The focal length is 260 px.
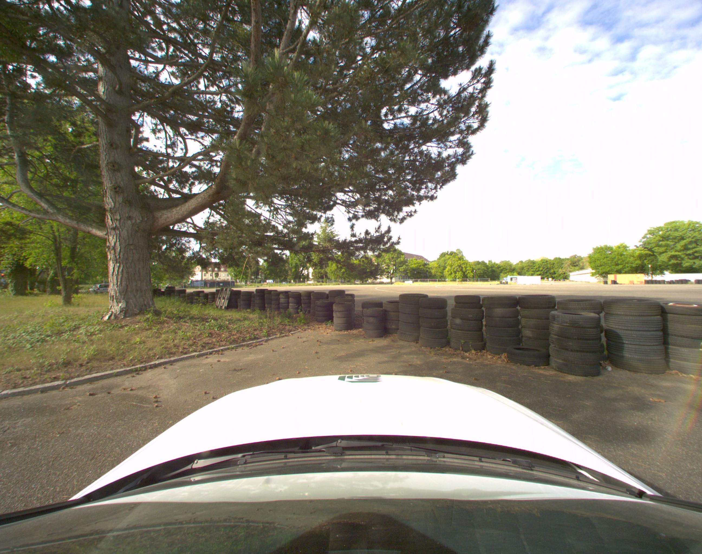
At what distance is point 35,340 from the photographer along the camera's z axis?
18.3 ft

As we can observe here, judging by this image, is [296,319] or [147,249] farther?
[296,319]

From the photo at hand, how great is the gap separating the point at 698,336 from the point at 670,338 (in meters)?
0.29

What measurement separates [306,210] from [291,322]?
20.1ft

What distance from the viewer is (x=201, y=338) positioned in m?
6.12

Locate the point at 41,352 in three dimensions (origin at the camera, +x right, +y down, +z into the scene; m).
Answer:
(-5.69, 1.38, 4.76)

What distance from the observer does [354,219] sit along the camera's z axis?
12318mm

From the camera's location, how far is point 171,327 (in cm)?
661

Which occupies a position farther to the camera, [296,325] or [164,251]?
[164,251]

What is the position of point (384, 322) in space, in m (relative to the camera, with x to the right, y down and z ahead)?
(0.80, 1.30, 7.41)

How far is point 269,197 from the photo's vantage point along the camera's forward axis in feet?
11.6

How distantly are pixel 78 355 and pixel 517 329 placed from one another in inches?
321

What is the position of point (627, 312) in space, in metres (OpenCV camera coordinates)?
(4.30, 0.59, 4.16)

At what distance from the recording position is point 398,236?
33.1 feet

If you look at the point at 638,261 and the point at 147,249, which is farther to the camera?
the point at 638,261

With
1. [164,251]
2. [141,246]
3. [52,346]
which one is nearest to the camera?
[52,346]

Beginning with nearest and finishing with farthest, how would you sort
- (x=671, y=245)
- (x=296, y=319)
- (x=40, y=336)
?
(x=40, y=336) → (x=296, y=319) → (x=671, y=245)

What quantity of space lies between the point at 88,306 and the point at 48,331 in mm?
9893

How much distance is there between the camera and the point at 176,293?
57.9 ft

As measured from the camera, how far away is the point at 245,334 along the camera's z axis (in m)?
6.71

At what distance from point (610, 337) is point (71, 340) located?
10.1 meters

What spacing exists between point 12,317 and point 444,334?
16309 millimetres

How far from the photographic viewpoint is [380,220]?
909cm
